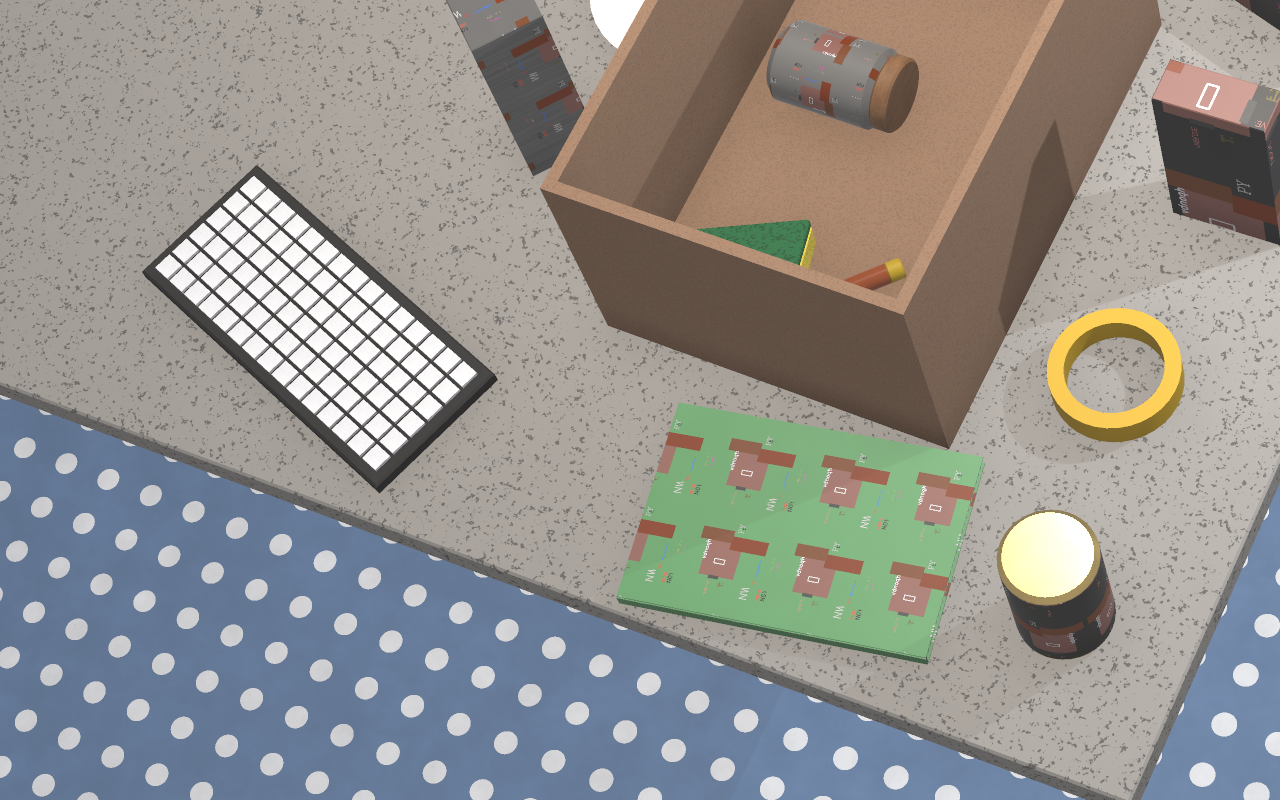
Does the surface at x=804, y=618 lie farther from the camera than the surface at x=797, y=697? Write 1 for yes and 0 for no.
0

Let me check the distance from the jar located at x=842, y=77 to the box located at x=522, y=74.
About 25 centimeters.

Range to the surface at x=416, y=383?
Approximately 290 centimeters.

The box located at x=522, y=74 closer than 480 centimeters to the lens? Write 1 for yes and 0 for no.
1

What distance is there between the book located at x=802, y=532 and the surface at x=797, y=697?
Somewhere around 85 centimeters.

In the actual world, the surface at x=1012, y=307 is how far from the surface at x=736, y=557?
Roughly 29 centimeters in a straight line.

